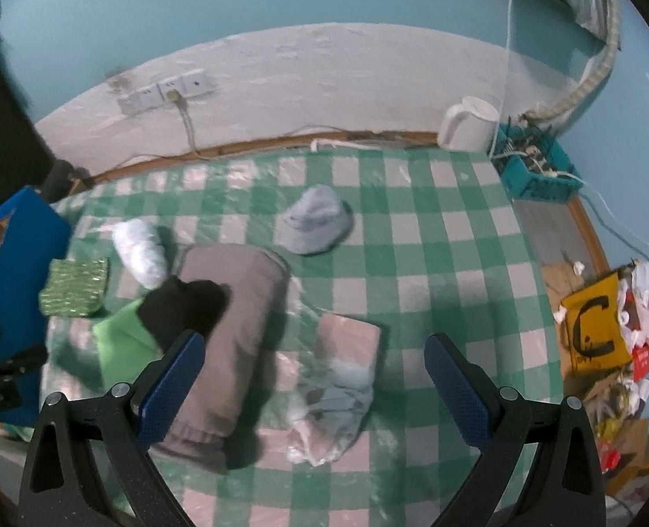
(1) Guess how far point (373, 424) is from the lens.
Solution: Close to 19.3 cm.
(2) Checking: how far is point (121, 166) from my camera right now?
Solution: Maybe 83.3 cm.
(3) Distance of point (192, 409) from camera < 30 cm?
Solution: Yes.
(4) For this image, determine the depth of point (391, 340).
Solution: It's roughly 22.9 cm from the lens.
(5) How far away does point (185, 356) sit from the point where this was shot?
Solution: 8.6 cm or so.
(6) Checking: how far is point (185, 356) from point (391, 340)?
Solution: Roughly 18.3 cm.
